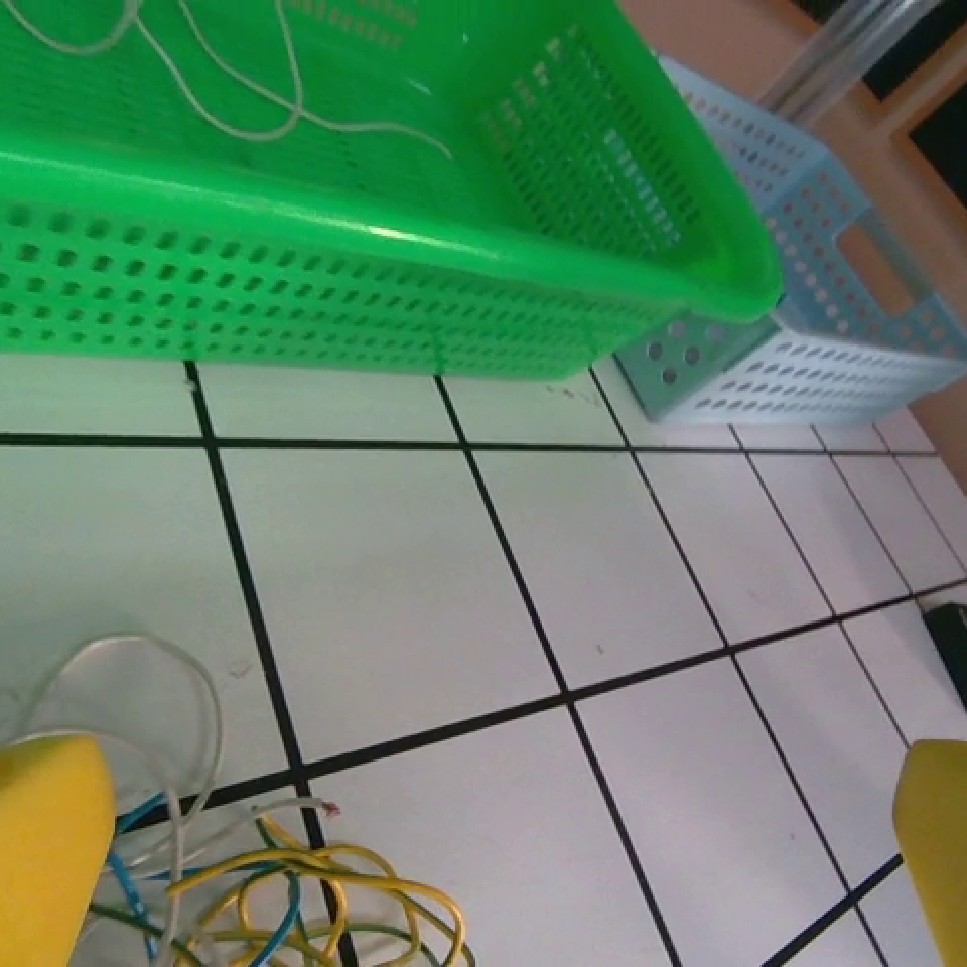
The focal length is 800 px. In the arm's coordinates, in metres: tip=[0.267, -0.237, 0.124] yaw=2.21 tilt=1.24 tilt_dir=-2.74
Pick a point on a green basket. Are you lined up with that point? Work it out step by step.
Green basket: pixel (222, 266)
Going straight down, the gripper lands at: (184, 938)
Offset right in the picture ≈ -0.044 m (measured parallel to the ground, though from here the point appears right of the landing spot)
Offset up in the picture ≈ 0.129 m
Picture right, in the arm's axes = (cos(yaw), sin(yaw)) = (cos(2.21), sin(2.21)) = (-0.597, 0.803)
Picture up, in the arm's axes = (-sin(yaw), cos(yaw)) = (-0.803, -0.597)
Move = offset right × picture right + offset up × picture up = -0.044 × (-0.597, 0.803) + 0.129 × (-0.803, -0.597) = (-0.077, -0.112) m
New position = tip + move = (0.267, -0.237) + (-0.077, -0.112) = (0.190, -0.349) m
Distance to move = √((-0.077)² + (-0.112)²) = 0.136 m
Lined up (within 0.02 m)? 0.136 ≥ 0.02, so no
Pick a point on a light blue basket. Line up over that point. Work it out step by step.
Light blue basket: pixel (826, 361)
Going straight down, the gripper lands at: (184, 938)
Offset right in the picture ≈ 0.225 m
Offset up in the picture ≈ 0.265 m
Picture right, in the arm's axes = (cos(yaw), sin(yaw)) = (cos(2.21), sin(2.21)) = (-0.597, 0.803)
Picture up, in the arm's axes = (-sin(yaw), cos(yaw)) = (-0.803, -0.597)
Move = offset right × picture right + offset up × picture up = 0.225 × (-0.597, 0.803) + 0.265 × (-0.803, -0.597) = (-0.347, 0.022) m
New position = tip + move = (0.267, -0.237) + (-0.347, 0.022) = (-0.080, -0.215) m
Distance to move = √((-0.347)² + 0.022²) = 0.348 m
Lined up before moving (within 0.02 m)? 0.348 ≥ 0.02, so no
